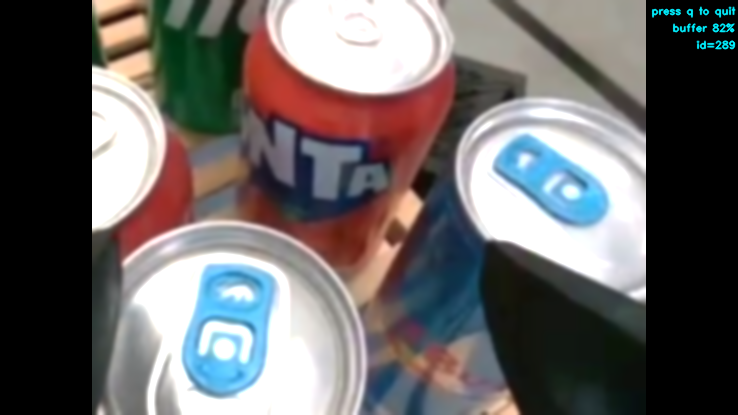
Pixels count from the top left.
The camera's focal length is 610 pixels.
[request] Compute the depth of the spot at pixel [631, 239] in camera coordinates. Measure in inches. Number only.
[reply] 5.5
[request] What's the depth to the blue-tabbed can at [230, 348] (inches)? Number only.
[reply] 4.3
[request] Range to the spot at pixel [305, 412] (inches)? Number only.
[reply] 4.3
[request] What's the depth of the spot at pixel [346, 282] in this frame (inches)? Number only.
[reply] 10.5
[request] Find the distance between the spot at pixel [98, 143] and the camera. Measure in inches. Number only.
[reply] 5.4
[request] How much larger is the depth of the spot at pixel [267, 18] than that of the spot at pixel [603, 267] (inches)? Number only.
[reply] 1.2
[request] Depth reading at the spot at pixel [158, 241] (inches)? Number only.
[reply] 4.5
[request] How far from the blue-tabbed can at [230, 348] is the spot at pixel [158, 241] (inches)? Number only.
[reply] 1.0
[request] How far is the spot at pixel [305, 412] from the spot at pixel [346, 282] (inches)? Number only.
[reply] 6.2
